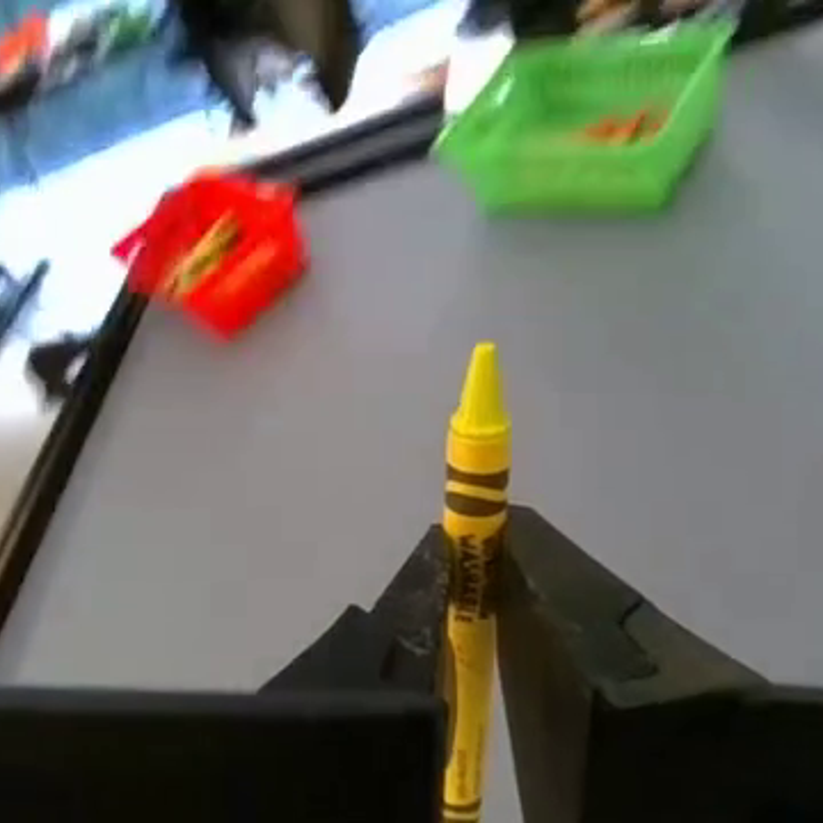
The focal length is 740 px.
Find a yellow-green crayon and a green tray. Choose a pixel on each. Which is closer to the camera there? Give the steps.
Yellow-green crayon: at (481, 433), depth ≈ 9.2 cm
Green tray: at (565, 83), depth ≈ 50.6 cm
Compare the depths: 9.2 < 50.6
Answer: yellow-green crayon
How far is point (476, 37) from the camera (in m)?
0.642
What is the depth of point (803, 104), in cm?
43.6
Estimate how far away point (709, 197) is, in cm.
42.0
